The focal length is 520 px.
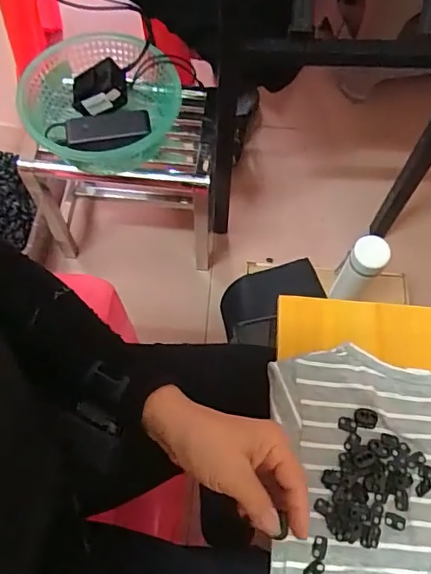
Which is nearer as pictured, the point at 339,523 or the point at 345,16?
the point at 339,523

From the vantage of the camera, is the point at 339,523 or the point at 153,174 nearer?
the point at 339,523

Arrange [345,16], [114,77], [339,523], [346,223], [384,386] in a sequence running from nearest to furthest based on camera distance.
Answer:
[339,523], [384,386], [114,77], [346,223], [345,16]

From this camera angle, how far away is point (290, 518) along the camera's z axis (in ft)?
1.319

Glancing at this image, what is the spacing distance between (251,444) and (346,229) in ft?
2.884

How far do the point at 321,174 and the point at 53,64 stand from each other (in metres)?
0.644

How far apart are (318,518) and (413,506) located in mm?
87

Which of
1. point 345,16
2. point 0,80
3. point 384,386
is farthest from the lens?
point 345,16

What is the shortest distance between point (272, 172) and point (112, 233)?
1.326 feet

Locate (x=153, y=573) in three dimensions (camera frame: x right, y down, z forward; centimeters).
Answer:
(-5.8, 26.6, 48.1)

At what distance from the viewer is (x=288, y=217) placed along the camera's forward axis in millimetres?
1217

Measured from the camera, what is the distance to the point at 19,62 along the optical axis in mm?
1017

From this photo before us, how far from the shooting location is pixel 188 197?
109.4 cm

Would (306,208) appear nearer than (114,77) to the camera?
No

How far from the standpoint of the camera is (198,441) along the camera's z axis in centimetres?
38.7

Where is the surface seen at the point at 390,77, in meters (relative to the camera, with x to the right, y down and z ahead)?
(0.434, -0.520, 1.285)

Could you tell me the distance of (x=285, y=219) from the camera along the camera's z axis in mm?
1213

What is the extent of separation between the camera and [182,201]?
1.104 meters

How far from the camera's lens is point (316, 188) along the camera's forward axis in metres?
1.226

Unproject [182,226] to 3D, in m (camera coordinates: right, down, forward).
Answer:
(-0.073, -0.133, 1.148)

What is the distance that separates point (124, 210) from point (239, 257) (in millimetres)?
282

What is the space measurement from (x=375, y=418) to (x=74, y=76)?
2.361 ft

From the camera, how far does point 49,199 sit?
1020 millimetres
